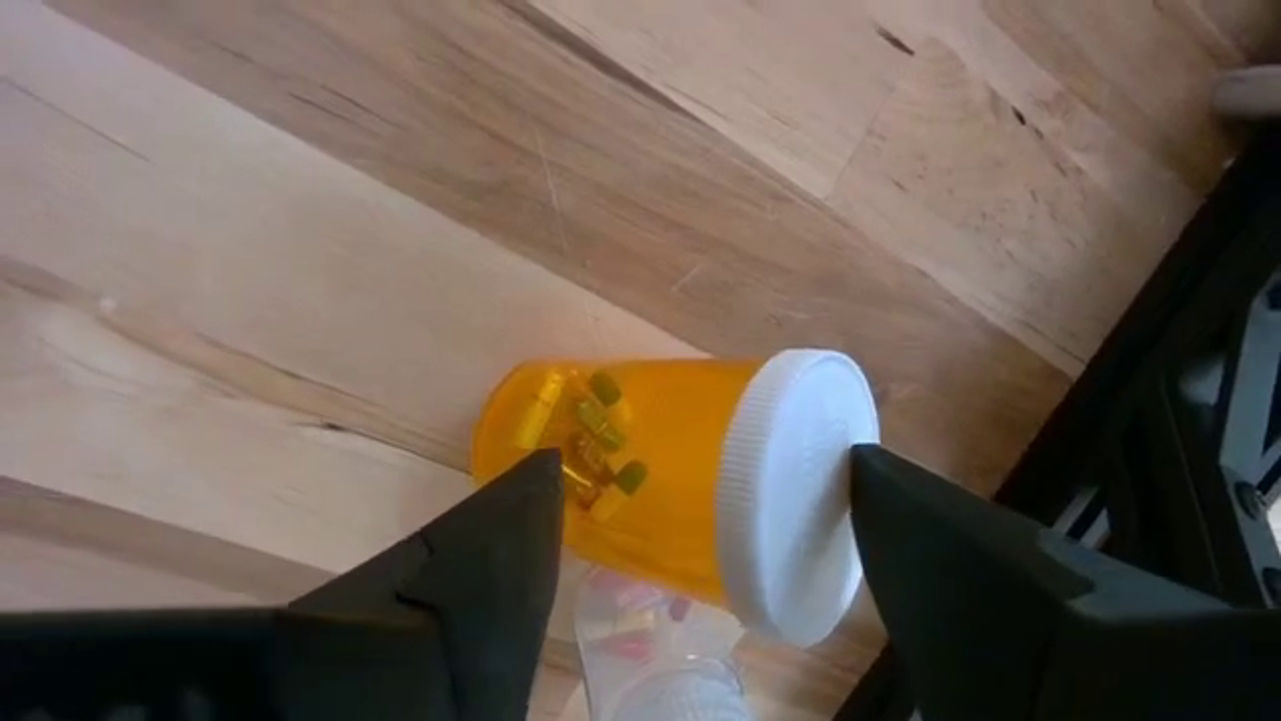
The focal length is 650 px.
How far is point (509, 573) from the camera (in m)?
0.076
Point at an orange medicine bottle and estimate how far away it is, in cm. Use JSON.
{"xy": [641, 481], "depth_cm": 10.3}
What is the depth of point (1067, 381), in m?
0.184
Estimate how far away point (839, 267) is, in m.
0.155
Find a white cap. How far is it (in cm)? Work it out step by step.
Pixel: (801, 503)
Edges: (777, 637), (810, 348)
Apparent size = sqrt((810 - 777)^2 + (637 - 348)^2) = 291 px
Physical size: about 4.3 cm
Depth = focal length * physical size / apparent size = 650 * 4.3 / 291 = 9.6 cm
